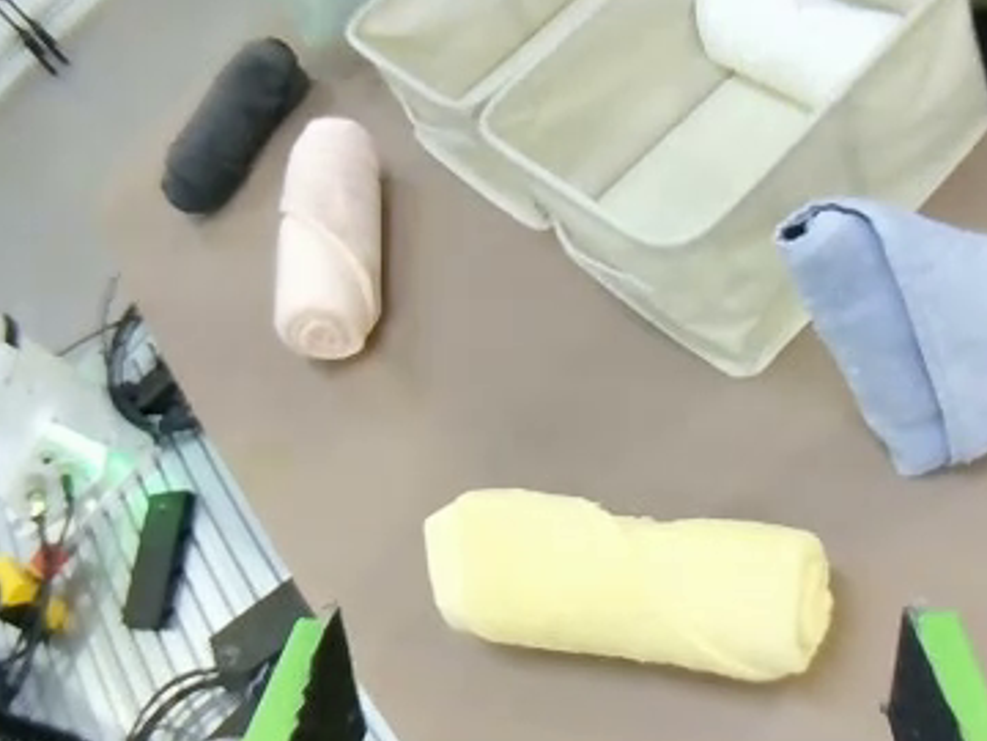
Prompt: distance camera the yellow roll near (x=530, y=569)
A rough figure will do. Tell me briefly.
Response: Approximately 54 cm.

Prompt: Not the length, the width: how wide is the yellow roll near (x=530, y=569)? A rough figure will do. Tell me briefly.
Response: 7 cm wide.

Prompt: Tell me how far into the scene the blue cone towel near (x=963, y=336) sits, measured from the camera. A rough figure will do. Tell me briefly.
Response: About 48 cm from the camera.

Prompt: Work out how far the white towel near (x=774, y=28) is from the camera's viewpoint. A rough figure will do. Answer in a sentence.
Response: That's 69 cm.

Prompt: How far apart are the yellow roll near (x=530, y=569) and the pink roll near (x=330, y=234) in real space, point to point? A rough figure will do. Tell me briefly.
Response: Around 36 cm, point to point.

